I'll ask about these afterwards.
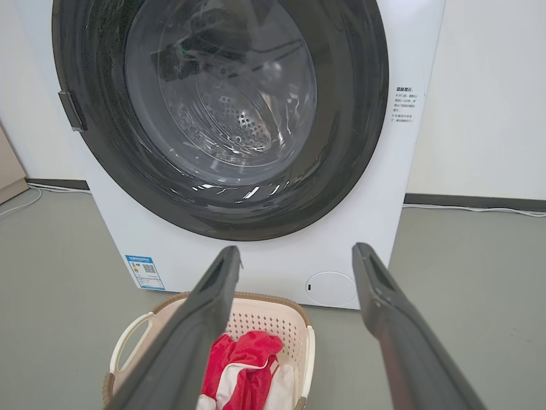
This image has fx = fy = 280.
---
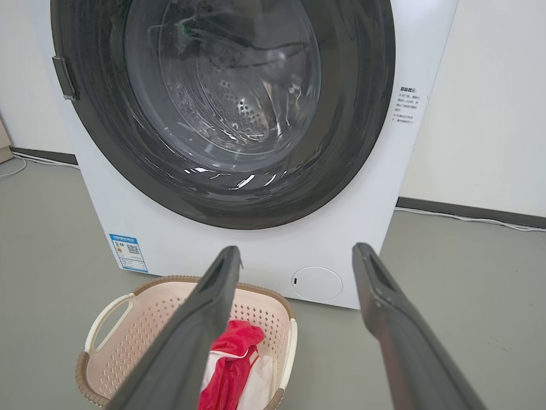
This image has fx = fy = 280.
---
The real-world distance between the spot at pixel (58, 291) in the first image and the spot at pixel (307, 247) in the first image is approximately 29 inches.
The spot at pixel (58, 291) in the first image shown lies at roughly 31 inches from the camera.
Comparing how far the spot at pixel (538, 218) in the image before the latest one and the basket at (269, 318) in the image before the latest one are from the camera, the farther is the spot at pixel (538, 218) in the image before the latest one.
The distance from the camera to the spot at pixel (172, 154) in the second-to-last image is 21 inches.
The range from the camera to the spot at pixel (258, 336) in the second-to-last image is 20 inches.
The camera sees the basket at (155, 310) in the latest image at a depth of 21 inches.
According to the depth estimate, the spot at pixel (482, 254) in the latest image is 34 inches from the camera.
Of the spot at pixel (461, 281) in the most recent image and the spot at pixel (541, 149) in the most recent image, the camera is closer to the spot at pixel (461, 281) in the most recent image.
